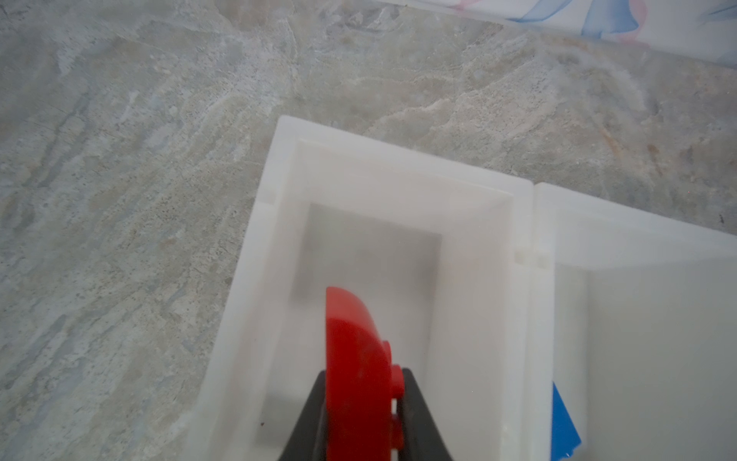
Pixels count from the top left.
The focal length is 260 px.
- Range to point 520,362, in mm? A rough figure will do. Number only.
= 105
- how much farther is point 640,139 compared to point 377,337
(in mm) A rough figure will do. Number only.
= 156
- I'm checking: the red brick seen at 350,331 further than 100 millimetres from the camera? (yes/no)
= no
- Relative to the camera, is point 529,386 farther off than point 570,295? (yes/no)
= no
- Checking: how far is point 316,266 from my camera right now, in mm? A rough figure will do. Number only.
= 177
- How far off is point 224,90 from whoever took this picture, in mm? A rough figure will do. Number only.
= 198
- Roughly how far is the red brick seen at 350,331 from point 316,266 in the actual scene, in mm? A rough figure will do. Number only.
= 104
- Any idea how far point 640,139 is from point 529,386, in mm? A rough figure will do. Number only.
= 269
